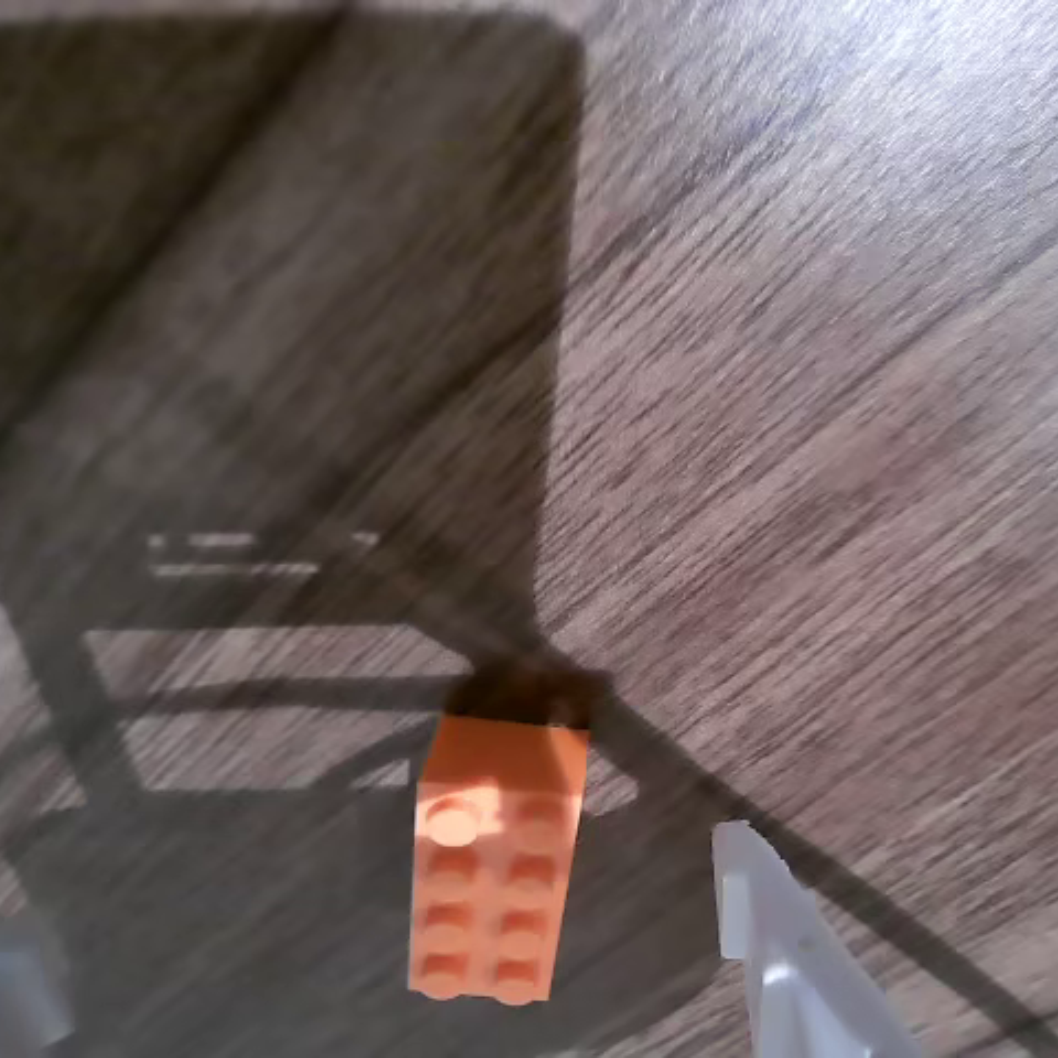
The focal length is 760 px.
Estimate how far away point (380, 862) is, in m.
0.10
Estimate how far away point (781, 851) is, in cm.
10.2
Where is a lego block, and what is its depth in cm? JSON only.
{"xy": [499, 862], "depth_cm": 8.7}
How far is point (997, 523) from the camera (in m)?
0.08
